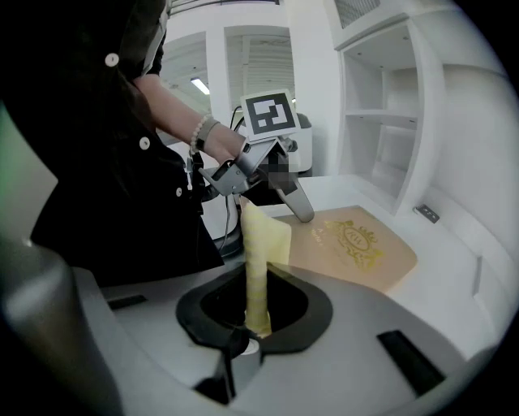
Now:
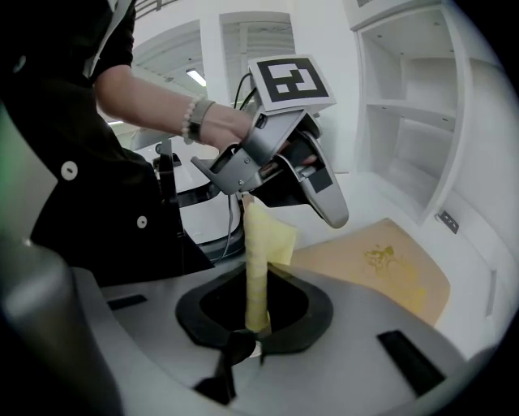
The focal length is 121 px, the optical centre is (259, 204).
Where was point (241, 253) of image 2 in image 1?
[239, 254]
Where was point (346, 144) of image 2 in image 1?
[335, 151]
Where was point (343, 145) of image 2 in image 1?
[333, 152]
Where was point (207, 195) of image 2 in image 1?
[210, 194]
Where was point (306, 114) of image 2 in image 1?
moved
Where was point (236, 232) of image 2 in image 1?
[234, 232]
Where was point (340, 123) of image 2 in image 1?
[330, 132]
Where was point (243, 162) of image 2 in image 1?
moved
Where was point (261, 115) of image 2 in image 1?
moved
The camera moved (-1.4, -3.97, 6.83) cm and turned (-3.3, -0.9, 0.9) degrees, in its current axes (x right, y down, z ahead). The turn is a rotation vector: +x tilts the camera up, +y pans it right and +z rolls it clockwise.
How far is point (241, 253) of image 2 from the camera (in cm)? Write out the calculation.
Same point in image 1: (239, 254)
Lens distortion: small
With the camera's turn undone = (239, 254) rotated by (3.3, 0.9, -0.9) degrees = (242, 246)
Shift in y = 246 - 253 = -7 px, too small to triangulate
Depth by eye: about 98.3 cm
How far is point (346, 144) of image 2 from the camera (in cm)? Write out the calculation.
Same point in image 1: (335, 151)
Lens distortion: too large to triangulate
Depth by eye: about 63.6 cm
